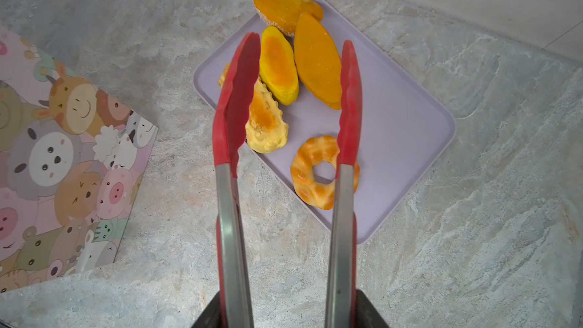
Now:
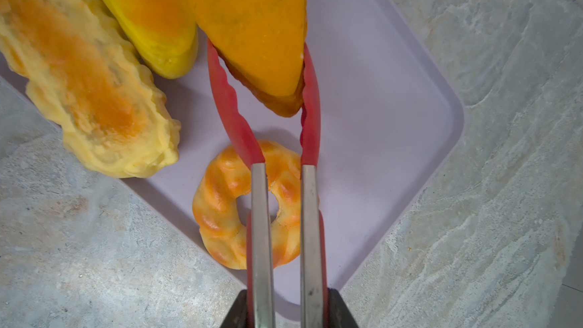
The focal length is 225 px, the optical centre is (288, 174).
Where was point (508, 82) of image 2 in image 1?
[490, 102]
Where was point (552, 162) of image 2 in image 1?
[543, 155]
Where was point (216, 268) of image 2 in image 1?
[299, 209]
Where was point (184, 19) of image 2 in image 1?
[293, 81]
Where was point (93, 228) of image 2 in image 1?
[240, 181]
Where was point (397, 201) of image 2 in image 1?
[413, 177]
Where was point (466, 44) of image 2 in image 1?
[452, 82]
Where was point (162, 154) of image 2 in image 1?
[281, 138]
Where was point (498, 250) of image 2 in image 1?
[506, 219]
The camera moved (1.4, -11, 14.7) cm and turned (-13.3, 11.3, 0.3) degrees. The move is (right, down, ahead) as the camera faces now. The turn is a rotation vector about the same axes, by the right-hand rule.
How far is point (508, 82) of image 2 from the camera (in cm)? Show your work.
Match in image 1: (490, 102)
Lens distortion: small
Corrected for the turn = (490, 102) rotated by (13.3, -11.3, -0.3) degrees = (436, 54)
Disparity in x = 436 - 508 = -72 px
Pixels from centre = 436 - 288 = 148 px
Depth = (focal length · move right - pixels from centre · move ahead) / disparity = (225 · 1.4 - 148 · 14.7) / (-72) = (315 - 2175.6) / (-72) = -1860.6 / (-72) = 25.8 cm
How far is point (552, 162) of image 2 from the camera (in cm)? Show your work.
Match in image 1: (543, 155)
Lens distortion: small
Corrected for the turn = (543, 155) rotated by (13.3, -11.3, -0.3) degrees = (467, 107)
Disparity in x = 467 - 552 = -85 px
Pixels from centre = 467 - 288 = 179 px
Depth = (focal length · move right - pixels from centre · move ahead) / disparity = (225 · 1.4 - 179 · 14.7) / (-85) = (315 - 2631.3) / (-85) = -2316.3 / (-85) = 27.3 cm
